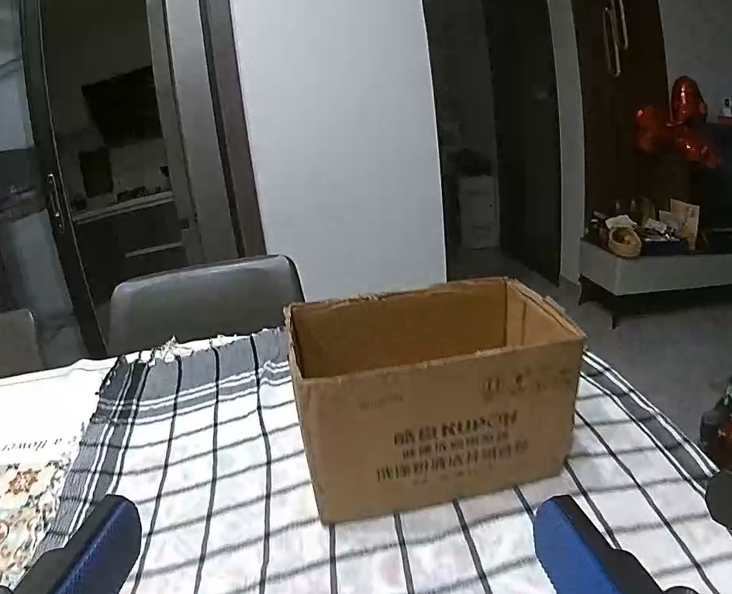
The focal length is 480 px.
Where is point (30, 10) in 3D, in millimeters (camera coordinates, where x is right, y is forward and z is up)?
(-1145, 1155, 1090)

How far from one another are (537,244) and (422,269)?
73.50 inches

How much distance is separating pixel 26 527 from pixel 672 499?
2.184 ft

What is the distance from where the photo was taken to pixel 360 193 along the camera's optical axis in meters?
1.526

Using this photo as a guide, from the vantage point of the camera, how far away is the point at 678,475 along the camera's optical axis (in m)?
0.381

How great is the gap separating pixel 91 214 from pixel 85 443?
127.76 inches

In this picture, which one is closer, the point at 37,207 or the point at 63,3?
the point at 37,207

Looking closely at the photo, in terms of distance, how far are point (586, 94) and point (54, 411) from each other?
2.704 metres

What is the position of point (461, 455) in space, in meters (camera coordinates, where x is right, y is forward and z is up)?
(0.081, 0.373, -0.129)

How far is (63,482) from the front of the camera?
17.59 inches

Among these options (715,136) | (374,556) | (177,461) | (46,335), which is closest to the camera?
(374,556)

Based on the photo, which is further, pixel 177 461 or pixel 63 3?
pixel 63 3

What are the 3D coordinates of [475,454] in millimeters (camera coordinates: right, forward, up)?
(93, 376, -130)

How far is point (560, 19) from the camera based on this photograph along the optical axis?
2274 millimetres

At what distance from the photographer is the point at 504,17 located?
292.6 centimetres

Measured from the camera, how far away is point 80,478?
454mm

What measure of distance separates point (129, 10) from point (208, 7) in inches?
95.85

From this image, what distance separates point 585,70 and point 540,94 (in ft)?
1.809

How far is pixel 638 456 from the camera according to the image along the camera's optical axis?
0.418m

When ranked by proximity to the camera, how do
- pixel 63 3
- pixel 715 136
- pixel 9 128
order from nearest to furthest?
1. pixel 9 128
2. pixel 715 136
3. pixel 63 3

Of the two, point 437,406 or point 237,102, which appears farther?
point 237,102

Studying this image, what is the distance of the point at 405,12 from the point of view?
1.343 m

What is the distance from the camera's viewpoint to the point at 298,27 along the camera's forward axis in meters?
1.310
